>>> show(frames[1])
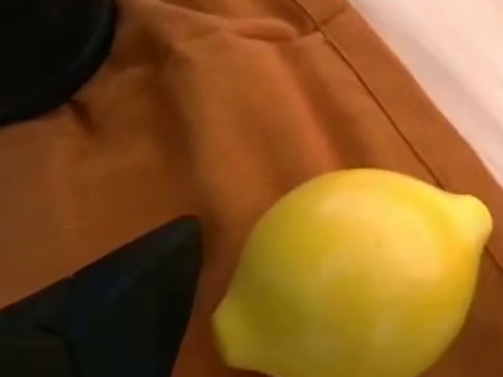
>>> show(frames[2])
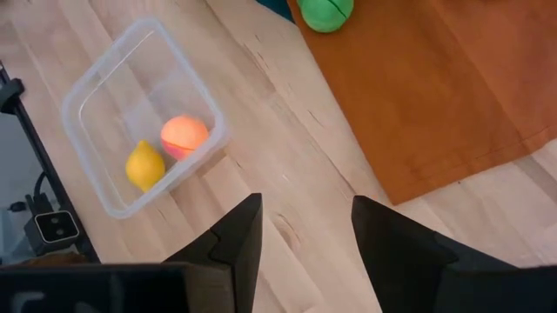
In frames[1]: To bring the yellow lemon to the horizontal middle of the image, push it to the left.
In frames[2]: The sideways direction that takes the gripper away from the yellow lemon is right.
